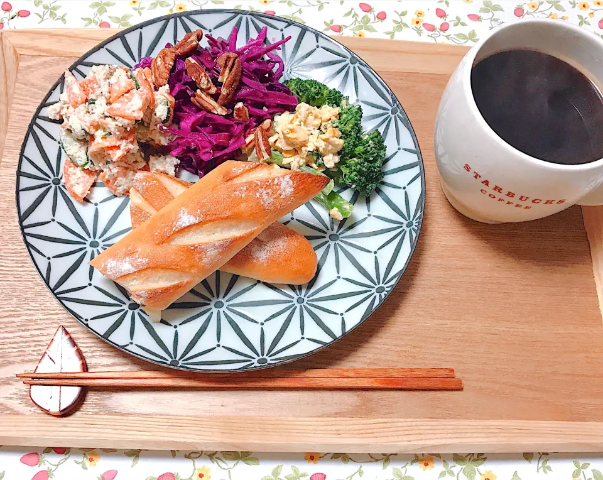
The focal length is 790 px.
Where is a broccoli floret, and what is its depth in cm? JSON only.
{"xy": [362, 164], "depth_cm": 43.6}
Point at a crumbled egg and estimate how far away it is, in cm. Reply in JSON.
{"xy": [307, 136], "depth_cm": 44.0}
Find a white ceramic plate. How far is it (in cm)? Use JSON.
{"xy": [230, 299], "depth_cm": 42.7}
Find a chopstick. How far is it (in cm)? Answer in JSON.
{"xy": [259, 377], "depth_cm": 42.1}
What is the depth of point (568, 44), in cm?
40.6
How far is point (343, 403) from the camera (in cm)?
42.6
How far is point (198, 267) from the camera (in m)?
0.407
